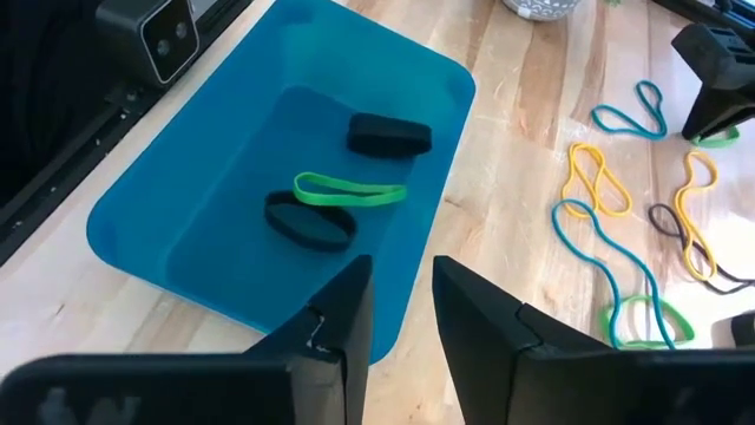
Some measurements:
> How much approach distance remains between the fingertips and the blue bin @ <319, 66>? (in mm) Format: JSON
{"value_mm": 188}
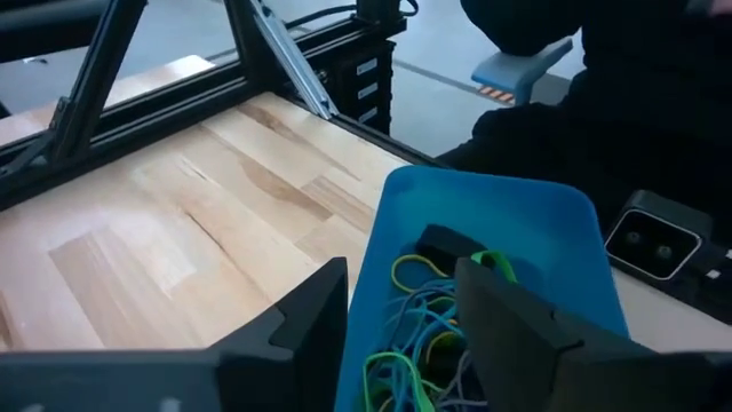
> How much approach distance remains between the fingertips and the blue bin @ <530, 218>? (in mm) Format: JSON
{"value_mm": 135}
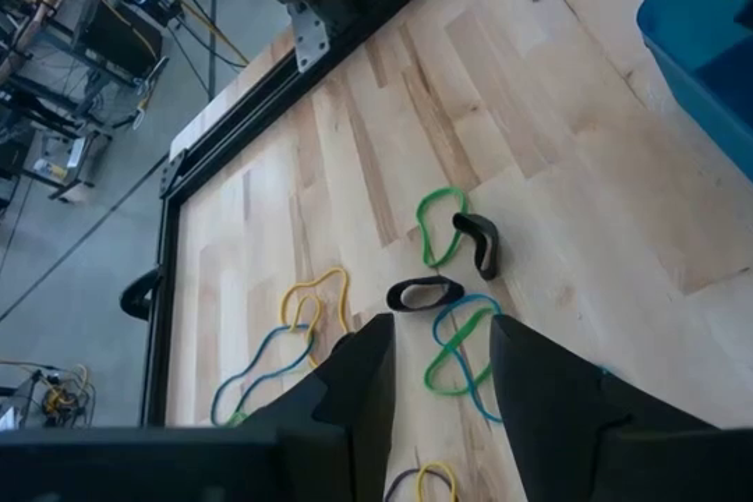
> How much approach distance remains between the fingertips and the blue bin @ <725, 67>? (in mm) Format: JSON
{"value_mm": 196}
